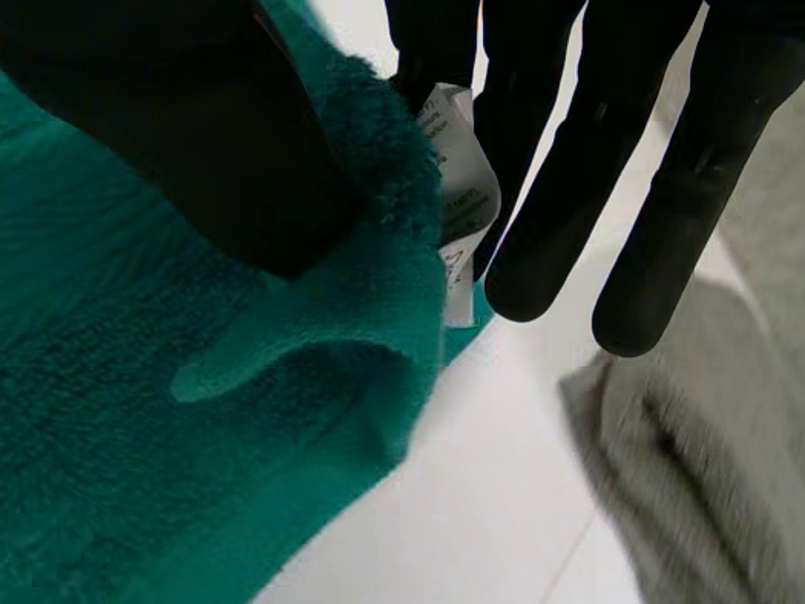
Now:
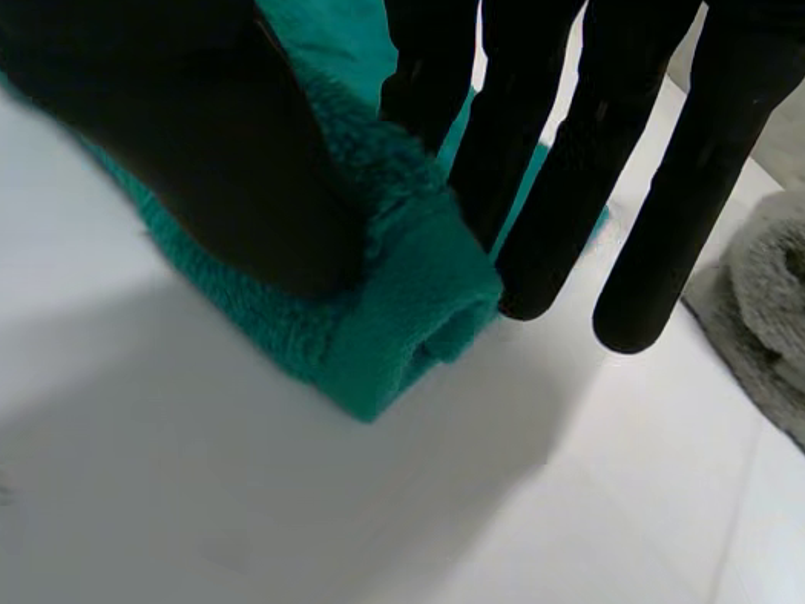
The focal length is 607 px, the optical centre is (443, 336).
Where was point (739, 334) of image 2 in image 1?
[593, 445]
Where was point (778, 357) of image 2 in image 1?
[617, 475]
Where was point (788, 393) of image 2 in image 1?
[619, 498]
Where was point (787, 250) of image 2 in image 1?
[645, 401]
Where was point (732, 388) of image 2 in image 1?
[578, 481]
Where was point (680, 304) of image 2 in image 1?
[559, 394]
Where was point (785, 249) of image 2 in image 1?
[645, 400]
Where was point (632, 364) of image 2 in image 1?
[496, 468]
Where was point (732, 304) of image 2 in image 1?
[597, 414]
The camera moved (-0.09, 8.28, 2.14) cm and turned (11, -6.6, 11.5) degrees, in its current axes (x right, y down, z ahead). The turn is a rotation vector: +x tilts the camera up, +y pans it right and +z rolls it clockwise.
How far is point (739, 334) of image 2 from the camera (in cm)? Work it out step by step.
In image 1: (593, 445)
Lens distortion: small
Corrected for the turn = (593, 445) rotated by (-11, 6.6, -11.5) degrees = (713, 534)
Disparity in y = 534 - 334 = 200 px
Pixels from centre = 534 - 336 = 198 px
Depth = (focal length * move down - pixels from centre * move ahead) / disparity = (607 * 8.28 - 198 * 2.14) / 200 = (5025.96 - 423.72) / 200 = 4602.24 / 200 = 23.0 cm
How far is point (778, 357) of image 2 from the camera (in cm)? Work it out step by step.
In image 1: (617, 475)
Lens distortion: small
Corrected for the turn = (617, 475) rotated by (-11, 6.6, -11.5) degrees = (749, 563)
Disparity in y = 563 - 357 = 206 px
Pixels from centre = 563 - 336 = 227 px
Depth = (focal length * move down - pixels from centre * move ahead) / disparity = (607 * 8.28 - 227 * 2.14) / 206 = (5025.96 - 485.78) / 206 = 4540.18 / 206 = 22.0 cm
